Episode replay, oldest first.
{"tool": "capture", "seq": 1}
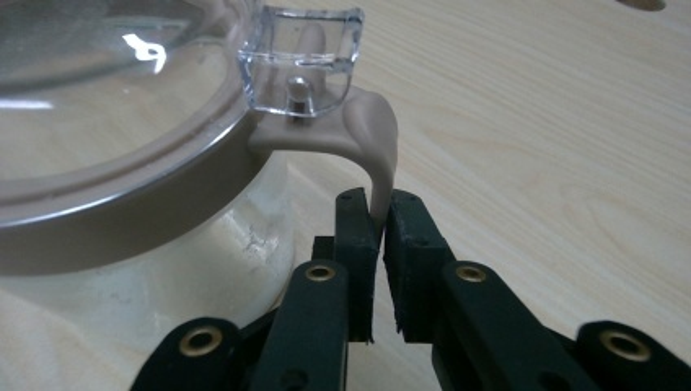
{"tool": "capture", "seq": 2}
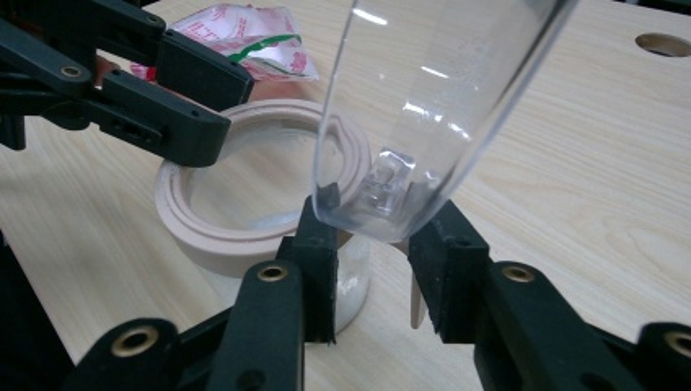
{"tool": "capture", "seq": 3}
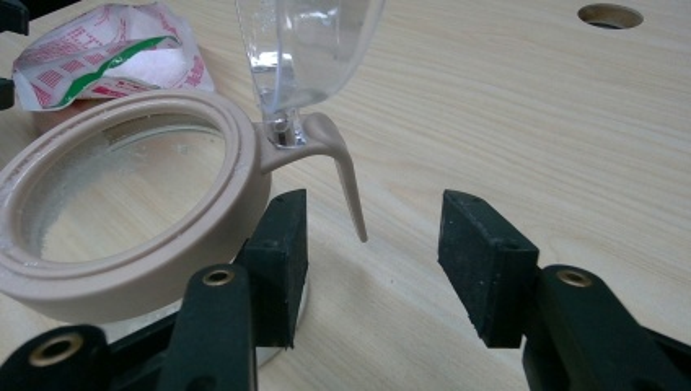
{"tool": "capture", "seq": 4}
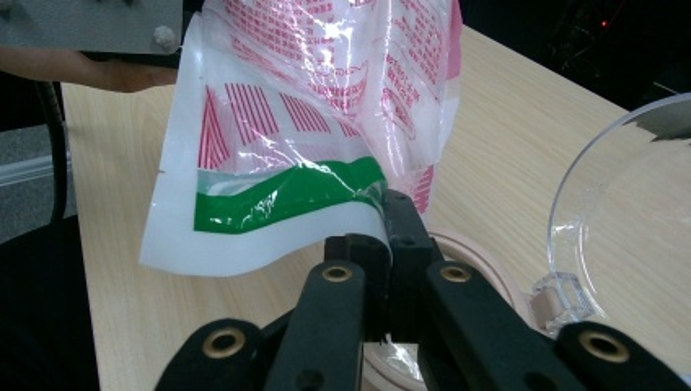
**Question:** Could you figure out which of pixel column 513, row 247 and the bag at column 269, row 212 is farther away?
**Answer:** It would be pixel column 513, row 247.

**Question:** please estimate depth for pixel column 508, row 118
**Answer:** I'd say 0.416 meters.

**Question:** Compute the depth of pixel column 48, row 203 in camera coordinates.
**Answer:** 1.085 meters from the camera.

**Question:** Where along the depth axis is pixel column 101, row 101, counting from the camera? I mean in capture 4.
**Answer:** Its depth is about 0.369 meters.

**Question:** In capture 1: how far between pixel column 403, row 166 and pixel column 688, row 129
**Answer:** My estimate is 0.184 meters.

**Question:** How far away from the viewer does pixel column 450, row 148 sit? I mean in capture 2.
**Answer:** The depth is 0.059 meters.

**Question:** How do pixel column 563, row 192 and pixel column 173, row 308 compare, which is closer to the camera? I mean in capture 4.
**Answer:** Pretty sure it's pixel column 563, row 192.

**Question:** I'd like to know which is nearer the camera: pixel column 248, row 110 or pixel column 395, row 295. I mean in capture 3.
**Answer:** Pixel column 395, row 295 is closer.

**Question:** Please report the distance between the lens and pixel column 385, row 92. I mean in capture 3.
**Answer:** It's 0.270 meters away.

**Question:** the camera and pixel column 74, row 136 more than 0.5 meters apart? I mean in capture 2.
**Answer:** No.

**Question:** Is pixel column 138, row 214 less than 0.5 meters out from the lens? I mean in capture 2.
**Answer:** Yes.

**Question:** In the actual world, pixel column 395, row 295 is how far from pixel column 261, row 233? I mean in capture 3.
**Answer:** Around 0.104 meters.

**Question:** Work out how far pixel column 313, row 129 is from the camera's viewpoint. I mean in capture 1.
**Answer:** I'd estimate 0.075 meters.

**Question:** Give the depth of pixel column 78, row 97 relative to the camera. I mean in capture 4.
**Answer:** I'd say 0.371 meters.

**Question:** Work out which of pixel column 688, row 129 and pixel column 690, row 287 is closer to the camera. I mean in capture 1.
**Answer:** Pixel column 690, row 287 is nearer.

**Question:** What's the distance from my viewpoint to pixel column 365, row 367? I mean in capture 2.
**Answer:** 0.169 meters or so.

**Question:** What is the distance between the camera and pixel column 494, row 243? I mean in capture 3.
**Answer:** It's 0.073 meters away.

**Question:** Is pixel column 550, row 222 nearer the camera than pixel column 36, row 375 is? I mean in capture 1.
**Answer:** No.

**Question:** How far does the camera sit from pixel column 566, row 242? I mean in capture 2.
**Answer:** 0.208 meters, roughly.

